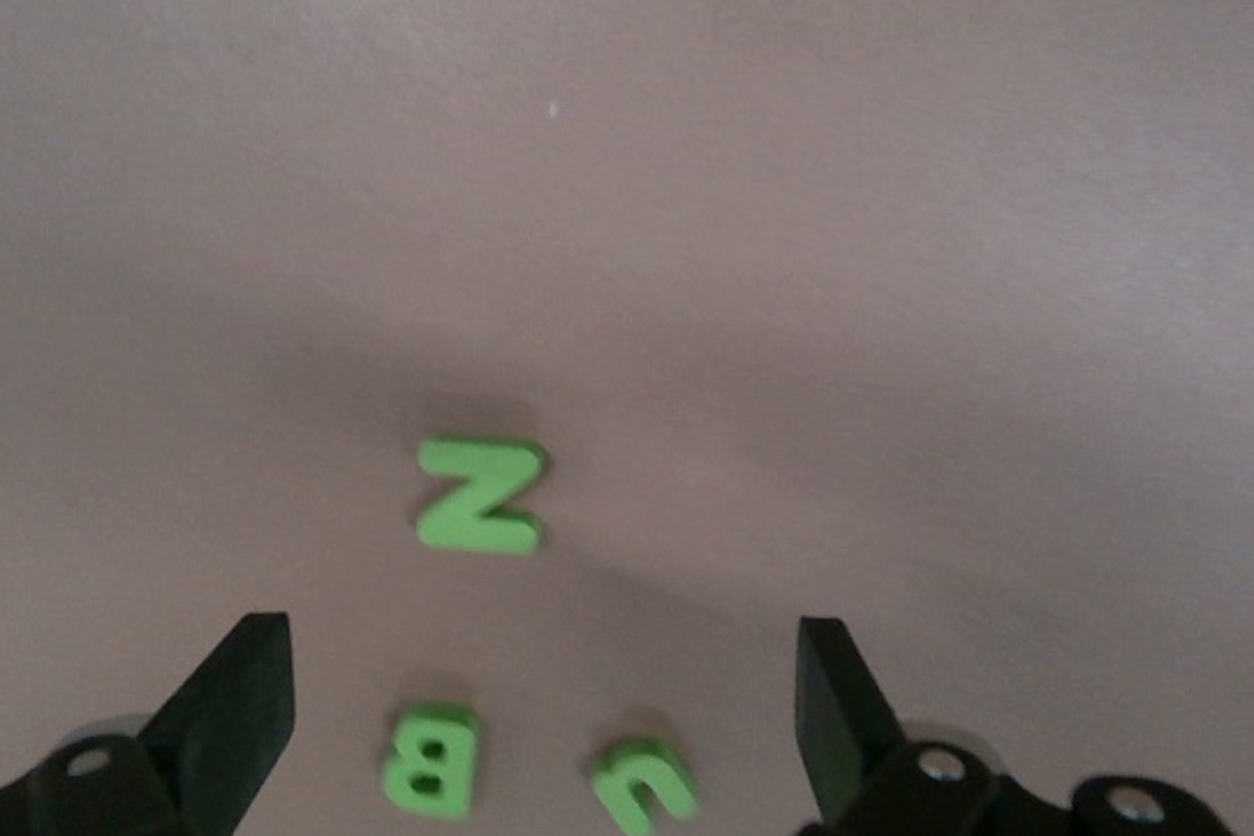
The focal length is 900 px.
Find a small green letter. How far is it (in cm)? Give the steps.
Location: (431, 772)
Edge pixels: (391, 756), (472, 764)
Size in pixels = √((472 - 391)² + (764 - 756)²) = 81 px
Physical size ≈ 2.3 cm
Depth = focal length × physical size / size in pixels = 900 × 2.3 / 81 = 25.6 cm
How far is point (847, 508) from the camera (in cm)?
24.2
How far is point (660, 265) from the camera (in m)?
0.231
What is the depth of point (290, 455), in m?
0.247
